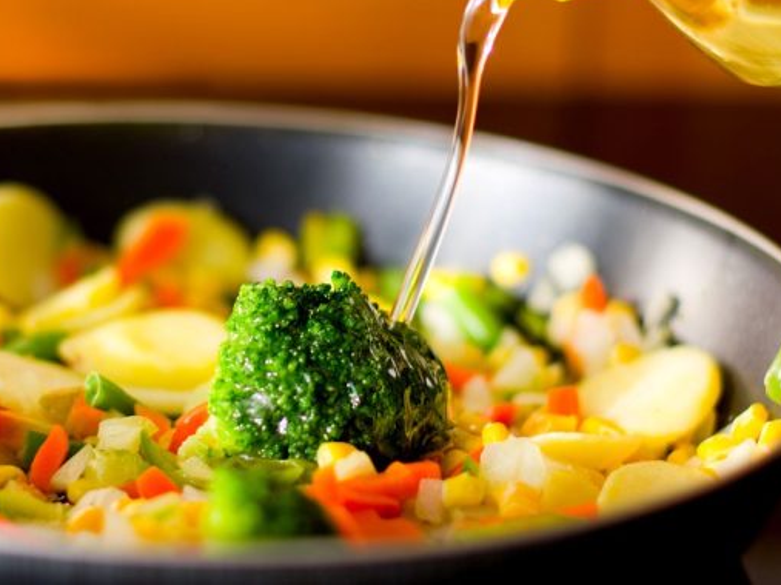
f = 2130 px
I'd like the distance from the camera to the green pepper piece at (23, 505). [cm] About 41.4 cm
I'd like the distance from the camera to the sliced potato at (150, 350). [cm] About 49.5 cm
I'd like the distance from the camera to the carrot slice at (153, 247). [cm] About 56.5 cm
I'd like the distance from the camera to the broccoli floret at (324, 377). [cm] About 43.0 cm
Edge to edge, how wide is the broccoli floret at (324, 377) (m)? About 0.047 m
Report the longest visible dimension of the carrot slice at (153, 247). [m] About 0.023 m
